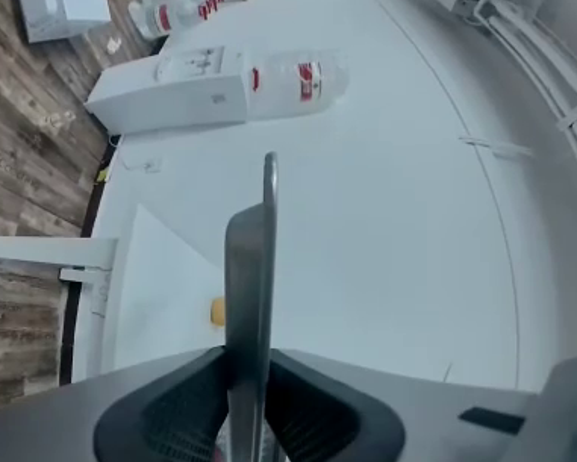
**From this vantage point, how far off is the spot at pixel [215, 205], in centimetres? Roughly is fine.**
94 cm

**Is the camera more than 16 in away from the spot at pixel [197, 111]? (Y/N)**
Y

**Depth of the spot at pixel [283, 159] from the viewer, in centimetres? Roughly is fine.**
105 cm

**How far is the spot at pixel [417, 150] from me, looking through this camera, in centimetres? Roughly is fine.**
113 cm

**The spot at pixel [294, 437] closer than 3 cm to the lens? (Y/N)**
N

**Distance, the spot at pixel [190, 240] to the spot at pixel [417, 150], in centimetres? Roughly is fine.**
120 cm

